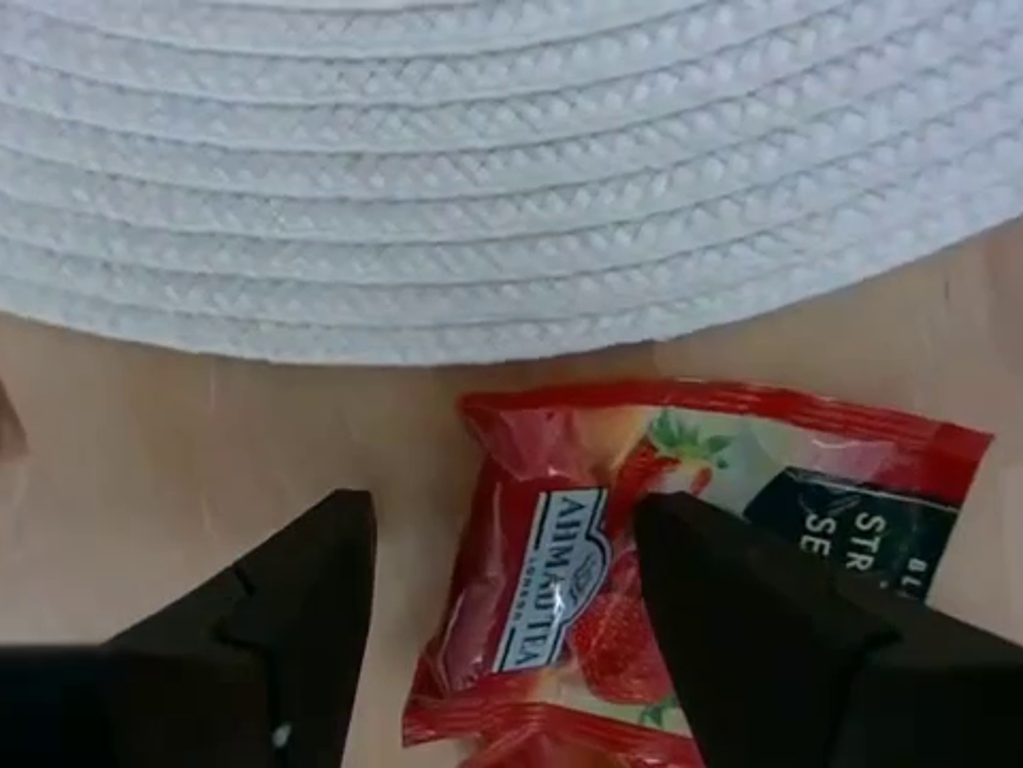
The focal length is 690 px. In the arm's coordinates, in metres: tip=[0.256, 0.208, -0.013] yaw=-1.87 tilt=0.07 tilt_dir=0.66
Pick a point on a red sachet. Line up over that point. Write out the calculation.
Red sachet: at (608, 636)
Where the gripper would land: (507, 504)
Gap right in the image ≈ 0.015 m
Gap up in the image ≈ -0.013 m
Image right, in the arm's axes = (cos(yaw), sin(yaw)) = (cos(-1.87), sin(-1.87)) = (-0.295, -0.956)
Image up, in the arm's axes = (-sin(yaw), cos(yaw)) = (0.956, -0.295)
Move = gap right × image right + gap up × image up = 0.015 × (-0.295, -0.956) + (-0.013) × (0.956, -0.295) = (-0.017, -0.011) m
Goal = tip + move = (0.256, 0.208) + (-0.017, -0.011) = (0.239, 0.197) m
Length of the move = √((-0.017)² + (-0.011)²) = 0.02025 m
Lined up already (within 0.02 m)? 0.02025 ≥ 0.02, so no
